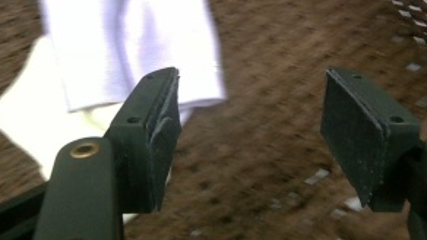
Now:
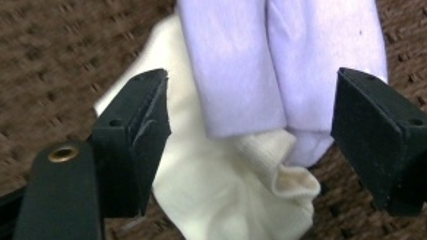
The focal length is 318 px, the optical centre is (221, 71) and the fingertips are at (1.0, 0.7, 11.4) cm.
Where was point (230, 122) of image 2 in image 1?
[83, 98]
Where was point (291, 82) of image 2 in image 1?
[135, 69]
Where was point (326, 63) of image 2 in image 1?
[166, 55]
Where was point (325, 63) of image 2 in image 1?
[165, 55]
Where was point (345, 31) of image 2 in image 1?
[184, 30]
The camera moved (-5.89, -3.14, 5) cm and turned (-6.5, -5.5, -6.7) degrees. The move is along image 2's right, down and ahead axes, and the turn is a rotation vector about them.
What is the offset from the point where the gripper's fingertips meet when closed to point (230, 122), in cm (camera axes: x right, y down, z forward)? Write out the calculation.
Same point in image 1: (83, 98)
Lens distortion: small
Without the rotation = (83, 98) rotated by (6.5, 5.5, 6.7) degrees = (118, 48)
Disparity in x = 118 - 230 = -112 px
Pixels from centre = 118 - 221 = -103 px
Depth = (focal length × move right - pixels from centre × move ahead) / disparity = (318 × (-5.89) - (-103) × 5) / (-112) = (-1873.02 - (-515)) / (-112) = -1358.02 / (-112) = 12.1 cm
Right of the camera = (x - centre x) × depth / focal length = (230 - 221) × 12.1 / 318 = 0.3 cm
Down from the camera = (y - centre y) × depth / focal length = (122 - 71) × 12.1 / 318 = 1.9 cm
From the fingertips = (right, down, depth) - fingertips = (0.3, 1.9, 12.1) - (1.0, 0.7, 11.4) = (-0.7, 1.2, 0.7) cm
Would the fingertips close on that exact spot? maybe
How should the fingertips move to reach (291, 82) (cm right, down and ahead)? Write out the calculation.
Same point in image 1: (135, 69)
Lens distortion: small
Without the rotation = (135, 69) rotated by (6.5, 5.5, 6.7) degrees = (169, 25)
Disparity in x = 169 - 291 = -122 px
Pixels from centre = 169 - 221 = -52 px
Depth = (focal length × move right - pixels from centre × move ahead) / disparity = (318 × (-5.89) - (-52) × 5) / (-122) = (-1873.02 - (-260)) / (-122) = -1613.02 / (-122) = 13.2 cm
Right of the camera = (x - centre x) × depth / focal length = (291 - 221) × 13.2 / 318 = 2.9 cm
Down from the camera = (y - centre y) × depth / focal length = (82 - 71) × 13.2 / 318 = 0.5 cm
From the fingertips = (right, down, depth) - fingertips = (2.9, 0.5, 13.2) - (1.0, 0.7, 11.4) = (1.9, -0.2, 1.8) cm
Would the fingertips close on that exact spot? no
